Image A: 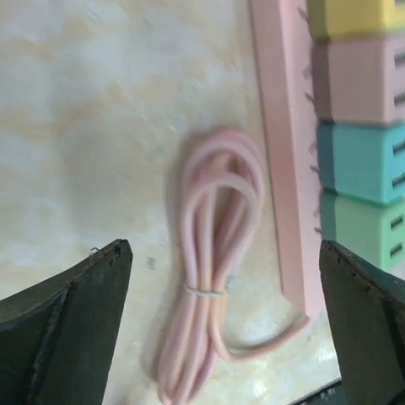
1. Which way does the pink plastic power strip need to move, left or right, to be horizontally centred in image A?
Left.
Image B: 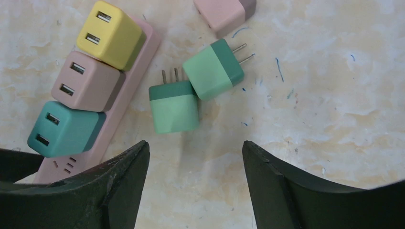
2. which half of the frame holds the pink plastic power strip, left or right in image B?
Left.
